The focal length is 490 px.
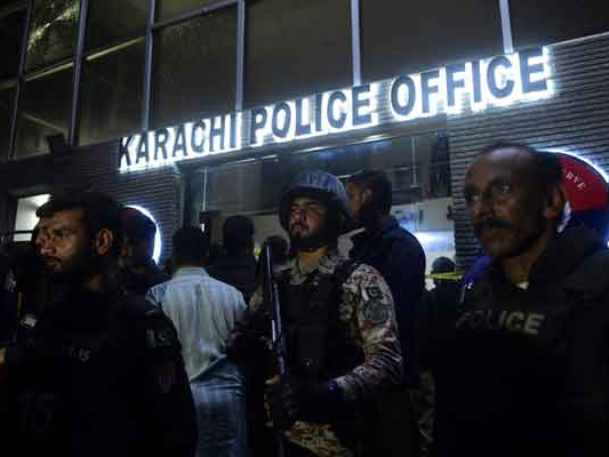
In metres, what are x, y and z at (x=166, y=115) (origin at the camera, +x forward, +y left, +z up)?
(7.82, 2.24, 1.82)

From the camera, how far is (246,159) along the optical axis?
22.8ft

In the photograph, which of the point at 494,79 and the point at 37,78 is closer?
the point at 494,79

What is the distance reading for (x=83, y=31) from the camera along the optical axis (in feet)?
29.0

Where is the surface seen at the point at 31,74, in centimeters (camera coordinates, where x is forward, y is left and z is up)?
(936, 538, 303)

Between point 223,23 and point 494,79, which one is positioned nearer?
point 494,79

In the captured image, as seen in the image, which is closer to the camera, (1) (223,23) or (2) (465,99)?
(2) (465,99)

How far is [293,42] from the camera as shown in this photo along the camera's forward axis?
7.24m

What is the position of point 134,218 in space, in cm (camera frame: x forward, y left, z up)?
(355, 126, 7)

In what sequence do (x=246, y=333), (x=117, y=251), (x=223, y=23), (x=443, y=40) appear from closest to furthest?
(x=117, y=251) → (x=246, y=333) → (x=443, y=40) → (x=223, y=23)

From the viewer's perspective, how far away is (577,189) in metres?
4.28

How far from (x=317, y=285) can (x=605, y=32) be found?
15.9 feet

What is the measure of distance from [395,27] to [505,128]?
7.30ft

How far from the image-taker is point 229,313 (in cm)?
304

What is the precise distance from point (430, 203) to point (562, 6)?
8.52ft

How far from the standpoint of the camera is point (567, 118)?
512 cm

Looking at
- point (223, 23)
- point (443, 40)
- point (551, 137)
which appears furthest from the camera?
point (223, 23)

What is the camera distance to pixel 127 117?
8.16 m

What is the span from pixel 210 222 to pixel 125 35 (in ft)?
13.5

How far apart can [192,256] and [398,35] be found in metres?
4.75

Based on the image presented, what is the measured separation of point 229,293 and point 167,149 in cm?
459

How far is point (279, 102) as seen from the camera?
21.8 feet

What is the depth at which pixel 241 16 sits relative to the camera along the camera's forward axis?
7.60m
